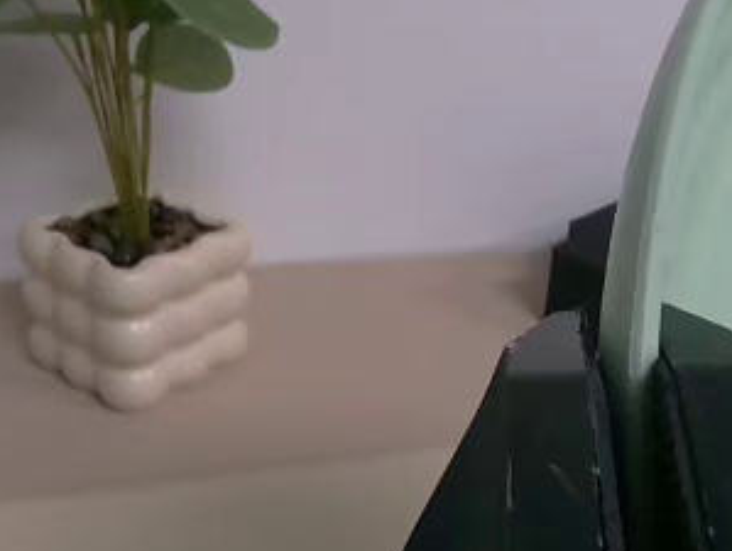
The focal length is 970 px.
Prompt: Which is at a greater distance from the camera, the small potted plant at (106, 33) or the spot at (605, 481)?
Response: the small potted plant at (106, 33)

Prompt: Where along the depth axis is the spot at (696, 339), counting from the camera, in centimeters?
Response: 7.9 cm

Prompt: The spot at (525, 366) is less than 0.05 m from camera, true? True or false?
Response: false

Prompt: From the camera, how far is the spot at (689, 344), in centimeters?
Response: 7.8 cm

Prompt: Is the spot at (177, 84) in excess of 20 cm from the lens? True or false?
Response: true

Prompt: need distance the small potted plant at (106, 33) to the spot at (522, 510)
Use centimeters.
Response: 46.3 cm

